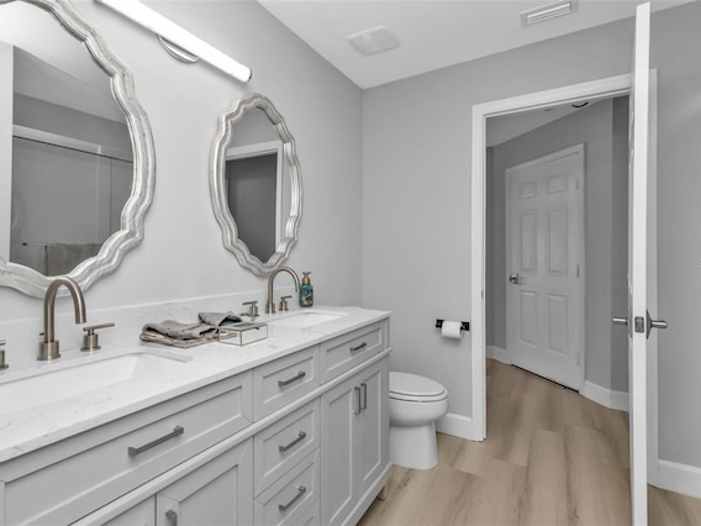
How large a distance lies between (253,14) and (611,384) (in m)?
3.44

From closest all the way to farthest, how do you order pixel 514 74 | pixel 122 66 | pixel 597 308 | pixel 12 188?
1. pixel 12 188
2. pixel 122 66
3. pixel 514 74
4. pixel 597 308

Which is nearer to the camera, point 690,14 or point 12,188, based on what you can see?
point 12,188

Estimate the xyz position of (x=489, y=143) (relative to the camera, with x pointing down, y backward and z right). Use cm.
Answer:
(-130, -434, 151)

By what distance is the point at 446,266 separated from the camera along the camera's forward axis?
8.70 feet

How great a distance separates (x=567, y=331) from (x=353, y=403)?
2662 mm

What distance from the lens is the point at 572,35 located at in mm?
2291

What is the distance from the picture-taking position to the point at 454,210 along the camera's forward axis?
2622 mm

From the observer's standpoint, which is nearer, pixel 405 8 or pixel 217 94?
pixel 217 94

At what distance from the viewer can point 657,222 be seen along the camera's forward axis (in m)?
2.06

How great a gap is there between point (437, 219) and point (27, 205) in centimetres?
217

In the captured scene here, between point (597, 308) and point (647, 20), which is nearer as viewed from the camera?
point (647, 20)

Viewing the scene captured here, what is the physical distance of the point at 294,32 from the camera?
2.23 metres

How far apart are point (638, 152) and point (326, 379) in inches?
56.6

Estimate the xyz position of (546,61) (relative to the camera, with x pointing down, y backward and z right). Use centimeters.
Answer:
(-119, -236, 116)

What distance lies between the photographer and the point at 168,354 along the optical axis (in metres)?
1.17

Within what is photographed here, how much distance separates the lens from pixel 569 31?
2268 mm

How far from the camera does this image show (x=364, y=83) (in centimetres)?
287

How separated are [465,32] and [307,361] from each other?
6.72ft

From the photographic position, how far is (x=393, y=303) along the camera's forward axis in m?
2.86

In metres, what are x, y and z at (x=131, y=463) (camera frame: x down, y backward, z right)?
(0.40, -0.79, -0.44)

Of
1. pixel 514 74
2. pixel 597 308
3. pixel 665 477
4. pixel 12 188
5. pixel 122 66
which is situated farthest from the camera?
pixel 597 308

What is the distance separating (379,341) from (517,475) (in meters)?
1.08
